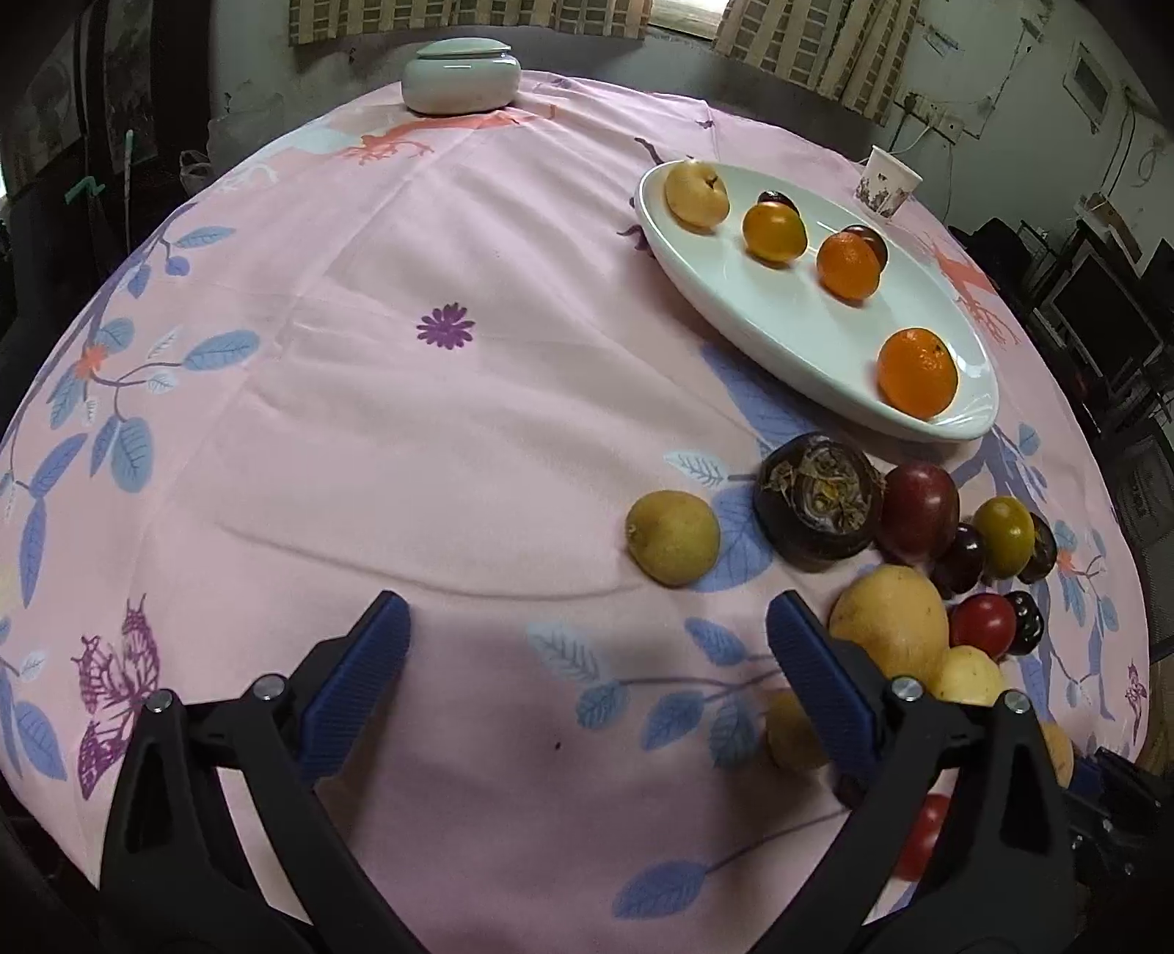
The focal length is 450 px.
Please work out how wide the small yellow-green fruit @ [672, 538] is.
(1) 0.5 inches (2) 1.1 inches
2
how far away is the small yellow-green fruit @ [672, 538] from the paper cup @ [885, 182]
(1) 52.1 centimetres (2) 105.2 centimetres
1
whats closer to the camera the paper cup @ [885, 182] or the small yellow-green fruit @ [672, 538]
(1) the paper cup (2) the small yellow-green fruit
2
